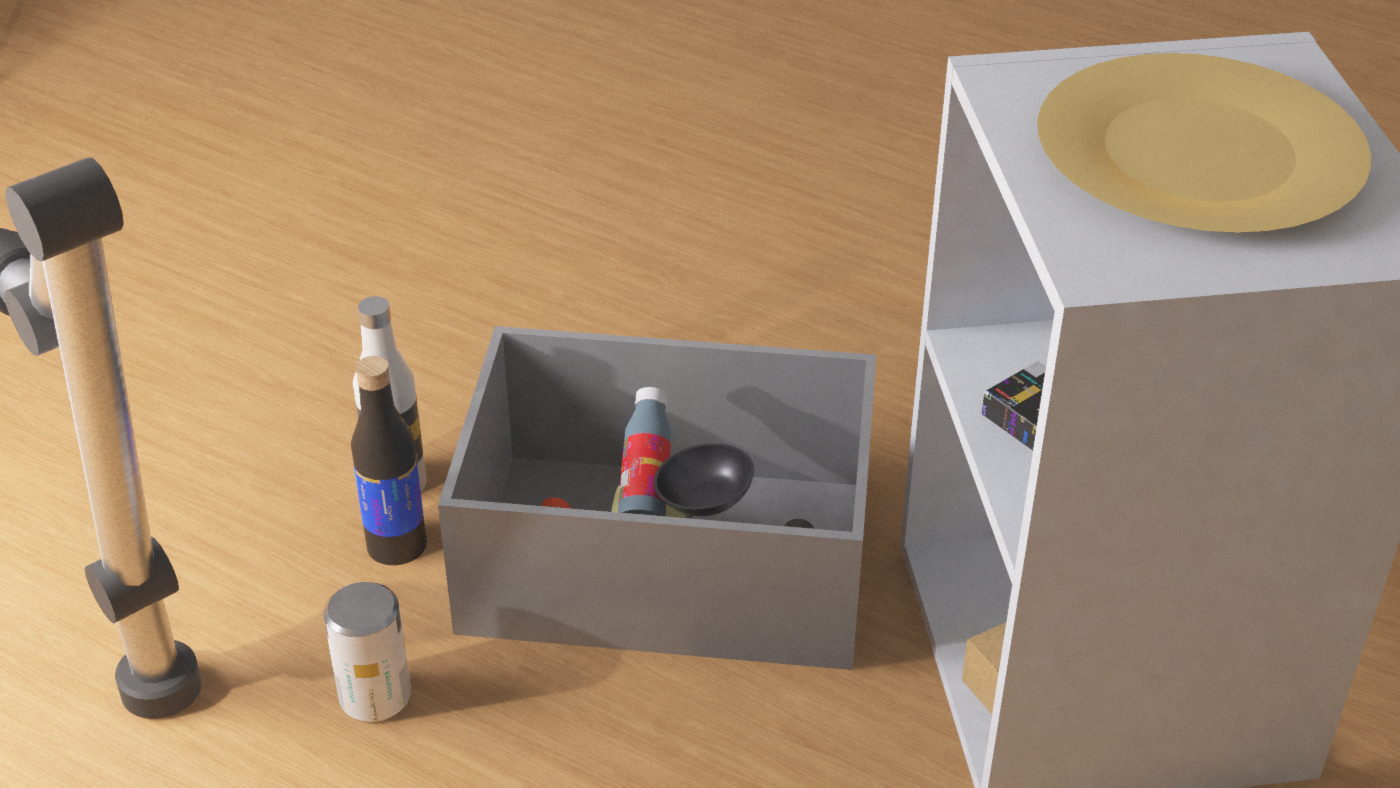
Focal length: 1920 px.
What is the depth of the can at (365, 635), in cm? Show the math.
True size ≈ 13.2 cm
Opposite edges: (356, 583), (381, 720)
Size in pixels = √((381 − 356)² + (720 − 583)²) = 139 px
Depth = focal length × true size ÷ size in pixels = 1920 × 13.2 ÷ 139 = 182.3 cm
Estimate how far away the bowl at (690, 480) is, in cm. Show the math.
True size ≈ 9.3 cm
Opposite edges: (654, 485), (753, 474)
Size in pixels = √((753 − 654)² + (485 − 474)²) = 100 px
Depth = focal length × true size ÷ size in pixels = 1920 × 9.3 ÷ 100 = 178.6 cm
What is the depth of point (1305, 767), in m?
1.685
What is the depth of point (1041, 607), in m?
1.500
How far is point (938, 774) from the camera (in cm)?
170.0
